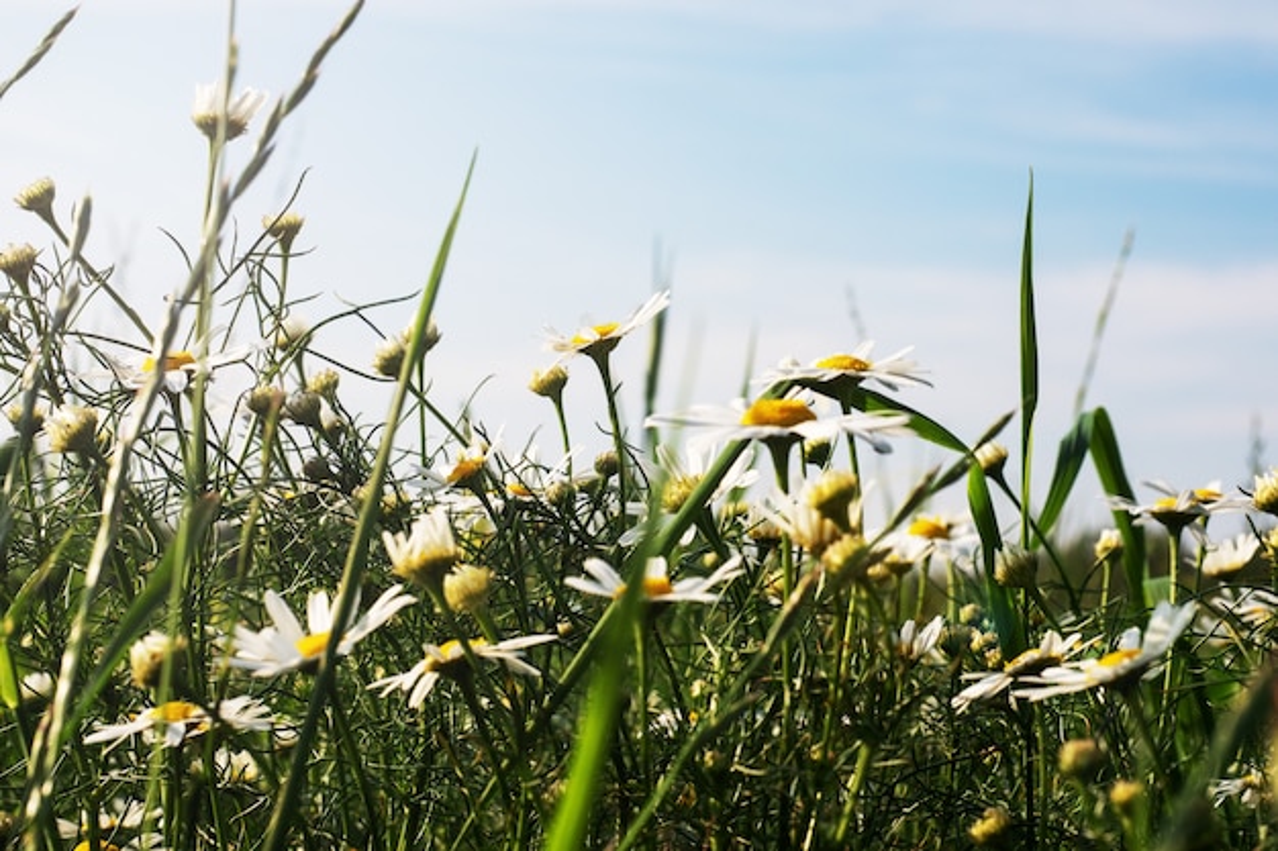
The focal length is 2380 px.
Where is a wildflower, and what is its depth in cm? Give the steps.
Position in the image: (780, 421)
Endpoints: (650, 417), (903, 427)
Size in pixels = √((903 − 650)² + (427 − 417)²) = 253 px
Physical size ≈ 4.0 cm
Depth = focal length × physical size ÷ size in pixels = 2380 × 4.0 ÷ 253 = 37.6 cm
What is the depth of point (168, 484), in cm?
48.2
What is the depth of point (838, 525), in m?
0.33
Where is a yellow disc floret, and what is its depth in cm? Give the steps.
Position in the image: (778, 413)
Endpoints: (742, 415), (815, 415)
Size in pixels = 815 − 742 = 73 px
Physical size ≈ 1.2 cm
Depth = focal length × physical size ÷ size in pixels = 2380 × 1.2 ÷ 73 = 39.1 cm
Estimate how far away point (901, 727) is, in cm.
38.2
